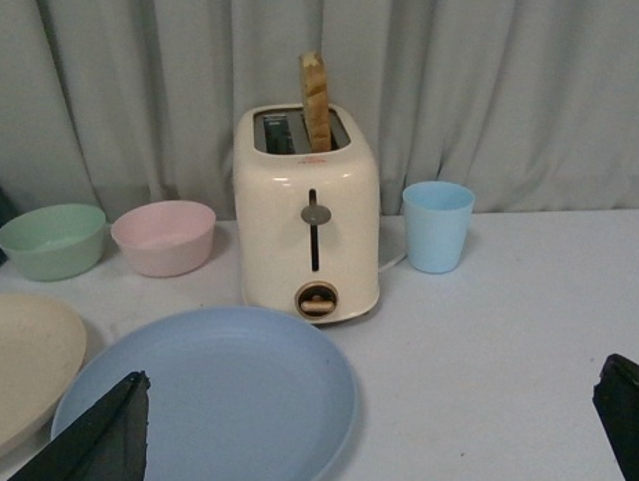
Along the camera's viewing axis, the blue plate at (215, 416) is 42.6 cm out.
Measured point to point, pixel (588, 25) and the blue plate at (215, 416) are 53.9 cm apart.
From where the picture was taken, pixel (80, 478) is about 7.3 cm away.
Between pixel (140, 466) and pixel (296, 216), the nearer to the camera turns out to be pixel (140, 466).
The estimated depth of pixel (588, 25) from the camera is 58.5 cm.
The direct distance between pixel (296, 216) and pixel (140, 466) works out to 37.3 cm.
